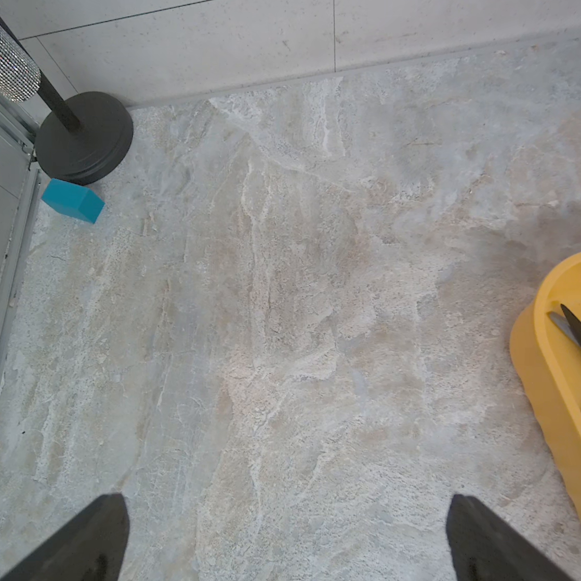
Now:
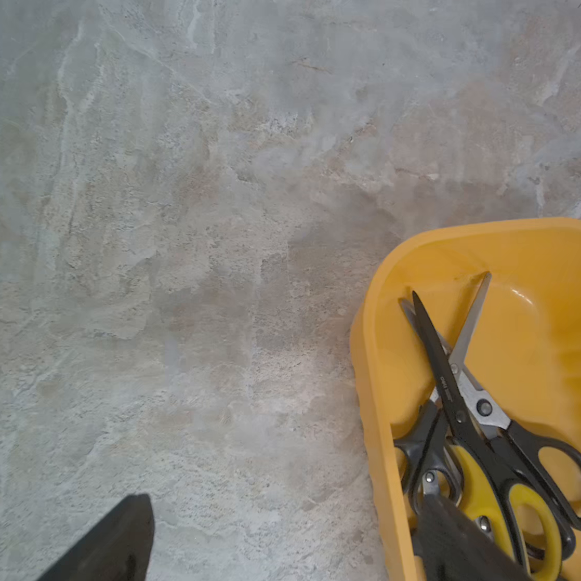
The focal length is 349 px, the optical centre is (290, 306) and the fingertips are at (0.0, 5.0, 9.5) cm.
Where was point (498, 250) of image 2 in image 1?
out of view
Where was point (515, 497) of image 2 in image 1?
out of view
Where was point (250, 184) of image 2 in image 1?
[394, 244]
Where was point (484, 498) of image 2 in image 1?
out of view
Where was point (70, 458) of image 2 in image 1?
[301, 473]
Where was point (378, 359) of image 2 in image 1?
[557, 366]
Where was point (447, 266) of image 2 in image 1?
out of view
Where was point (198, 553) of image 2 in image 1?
[415, 546]
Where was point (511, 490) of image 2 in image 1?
out of view
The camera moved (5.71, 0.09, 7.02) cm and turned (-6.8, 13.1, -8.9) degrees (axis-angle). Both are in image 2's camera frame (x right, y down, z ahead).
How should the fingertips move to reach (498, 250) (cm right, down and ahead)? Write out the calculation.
Same point in image 1: out of view, so can't triangulate
Depth ≈ 20.3 cm
Right of the camera ≈ 12.1 cm
Down from the camera ≈ -3.1 cm
From the fingertips = (right, down, depth) − fingertips = (12.1, -3.1, 20.3) − (0.0, 5.0, 9.5) = (12.1, -8.1, 10.8) cm
Is that point where the fingertips would close? no
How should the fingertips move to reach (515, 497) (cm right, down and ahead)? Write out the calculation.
Same point in image 1: out of view, so can't triangulate
Depth ≈ 19.8 cm
Right of the camera ≈ 12.8 cm
Down from the camera ≈ 10.1 cm
From the fingertips = (right, down, depth) − fingertips = (12.8, 10.1, 19.8) − (0.0, 5.0, 9.5) = (12.8, 5.1, 10.3) cm
Is that point where the fingertips would close? no
